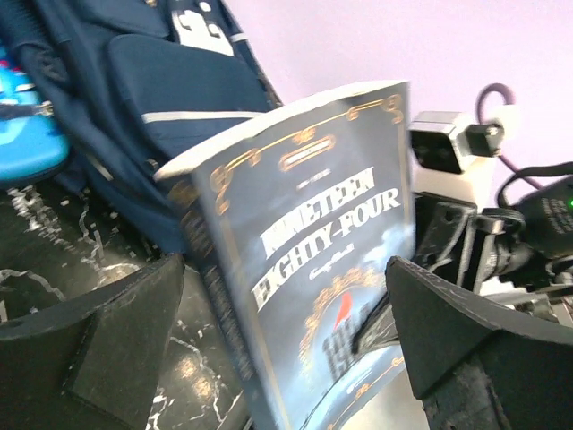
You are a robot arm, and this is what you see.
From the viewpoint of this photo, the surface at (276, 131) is 14.7 cm away.
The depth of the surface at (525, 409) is 6.6 cm.
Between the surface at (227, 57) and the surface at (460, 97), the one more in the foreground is the surface at (227, 57).
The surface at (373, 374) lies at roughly 24.1 cm from the camera.
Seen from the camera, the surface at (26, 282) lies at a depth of 29.5 cm.
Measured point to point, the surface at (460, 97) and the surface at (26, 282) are 75.6 cm apart.
